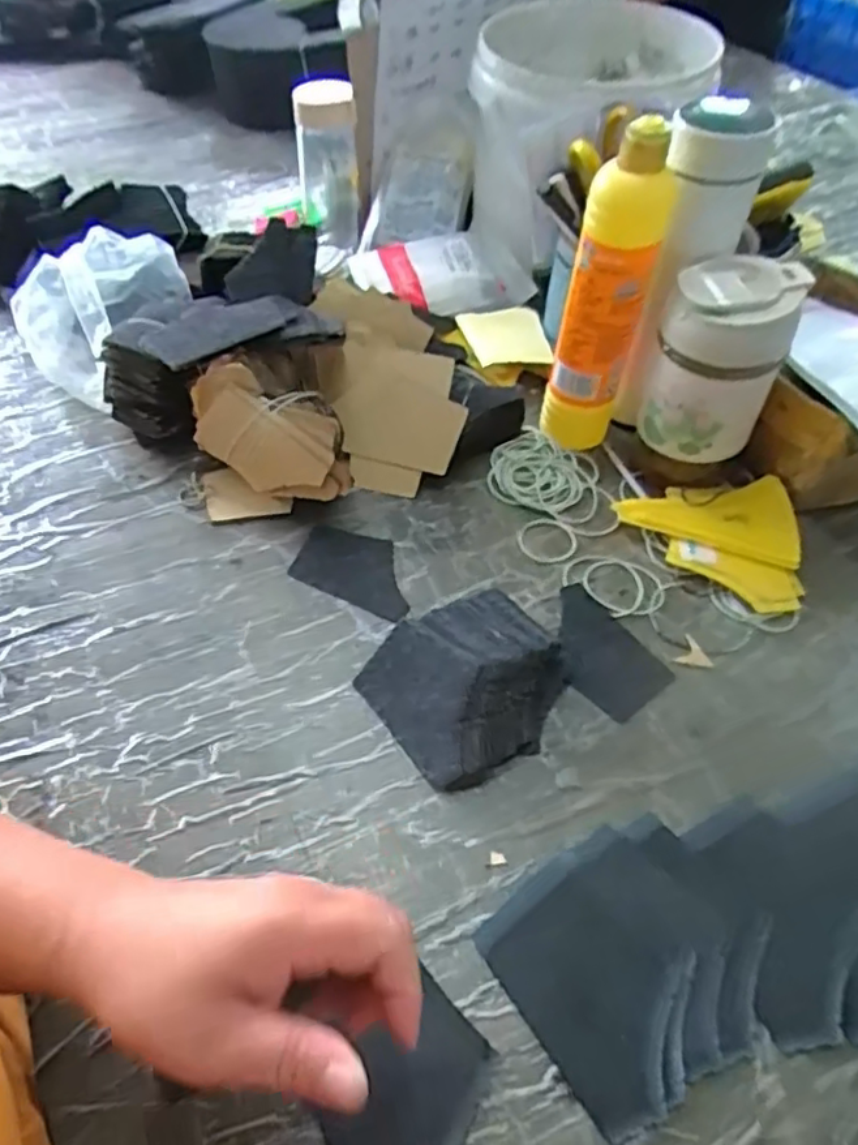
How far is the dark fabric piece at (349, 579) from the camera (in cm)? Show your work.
Opposite edges: (294, 558), (409, 610)
True span ~ 9.2 cm
Span in pixels = sqrt((409 - 294)**2 + (610 - 558)**2) = 126 px
Focal length ~ 760 px
Depth = focal length * true span / span in pixels = 760 * 9.2 / 126 = 55.5 cm
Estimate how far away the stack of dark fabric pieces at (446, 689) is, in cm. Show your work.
Opposite edges: (396, 742), (543, 628)
True span ~ 11.4 cm
Span in pixels = sqrt((543 - 396)**2 + (742 - 628)**2) = 186 px
Depth = focal length * true span / span in pixels = 760 * 11.4 / 186 = 46.6 cm
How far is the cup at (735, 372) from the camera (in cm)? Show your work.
Opposite edges: (753, 256), (679, 462)
True span ~ 15.6 cm
Span in pixels = sqrt((753 - 679)**2 + (462 - 256)**2) = 219 px
Depth = focal length * true span / span in pixels = 760 * 15.6 / 219 = 54.1 cm
